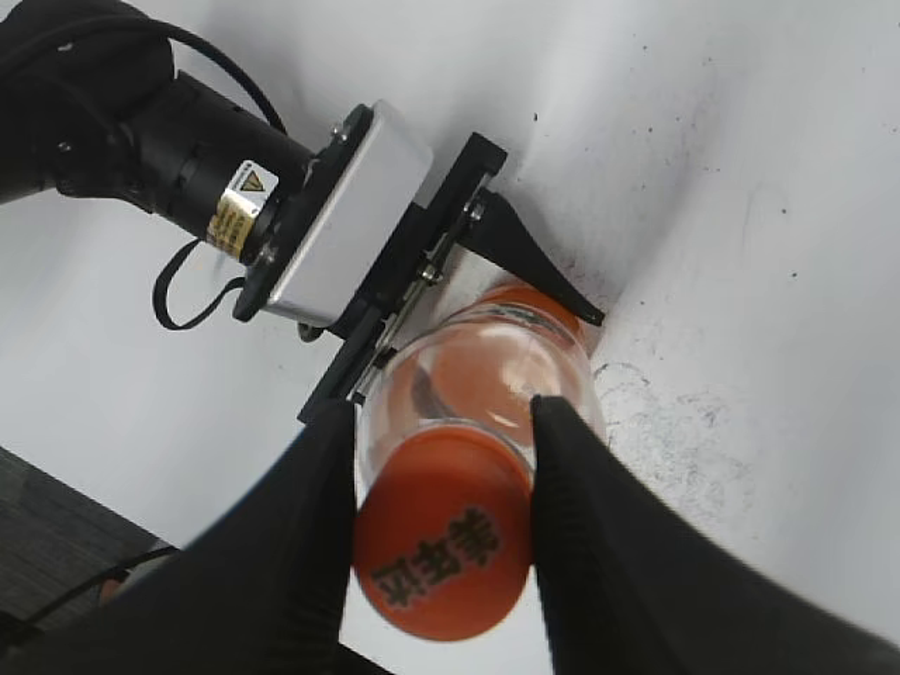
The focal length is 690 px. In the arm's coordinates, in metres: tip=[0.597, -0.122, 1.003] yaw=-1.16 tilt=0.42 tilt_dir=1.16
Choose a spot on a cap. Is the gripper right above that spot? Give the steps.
Cap: at (443, 535)
Going straight down, the gripper lands at: (446, 456)
Gap right in the picture ≈ 0.005 m
Gap up in the picture ≈ -0.006 m
Picture right, in the arm's axes = (cos(yaw), sin(yaw)) = (cos(-1.16), sin(-1.16)) = (0.399, -0.917)
Picture up, in the arm's axes = (-sin(yaw), cos(yaw)) = (0.917, 0.399)
Move = gap right × picture right + gap up × picture up = 0.005 × (0.399, -0.917) + (-0.006) × (0.917, 0.399) = (-0.004, -0.007) m
Target = tip + move = (0.597, -0.122) + (-0.004, -0.007) = (0.593, -0.129) m
Length of the move = √((-0.004)² + (-0.007)²) = 0.008 m
Lined up (within 0.02 m)? 0.008 < 0.02, so yes
